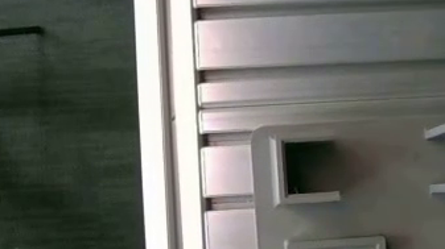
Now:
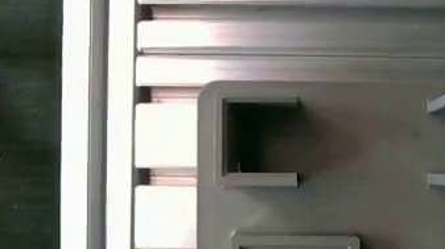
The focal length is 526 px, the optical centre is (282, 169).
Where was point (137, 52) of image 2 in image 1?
[199, 107]
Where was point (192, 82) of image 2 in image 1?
[243, 128]
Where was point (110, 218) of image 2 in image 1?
[185, 238]
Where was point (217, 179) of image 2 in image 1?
[281, 200]
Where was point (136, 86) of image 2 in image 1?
[199, 133]
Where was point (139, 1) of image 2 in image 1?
[197, 68]
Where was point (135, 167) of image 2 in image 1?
[203, 197]
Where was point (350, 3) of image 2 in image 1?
[360, 60]
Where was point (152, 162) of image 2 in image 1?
[214, 192]
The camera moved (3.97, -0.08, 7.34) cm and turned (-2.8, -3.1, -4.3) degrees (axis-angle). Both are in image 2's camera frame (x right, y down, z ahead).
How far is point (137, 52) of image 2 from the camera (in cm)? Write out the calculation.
Match in image 1: (199, 107)
Lens distortion: small
Without the rotation = (199, 107) rotated by (2.8, 3.1, 4.3) degrees = (233, 76)
Shift in x = 233 - 137 = 96 px
Pixels from centre = 233 - 282 = -49 px
Depth = (focal length · move right - pixels from centre · move ahead) / shift = (526 · 3.97 - (-49) · 7.34) / 96 = (2088.22 - (-359.66)) / 96 = 2447.88 / 96 = 25.5 cm
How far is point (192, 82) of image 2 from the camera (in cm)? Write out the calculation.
Match in image 1: (243, 128)
Lens distortion: small
Without the rotation = (243, 128) rotated by (2.8, 3.1, 4.3) degrees = (276, 100)
Shift in x = 276 - 192 = 84 px
Pixels from centre = 276 - 282 = -6 px
Depth = (focal length · move right - pixels from centre · move ahead) / shift = (526 · 3.97 - (-6) · 7.34) / 84 = (2088.22 - (-44.04)) / 84 = 2132.26 / 84 = 25.4 cm
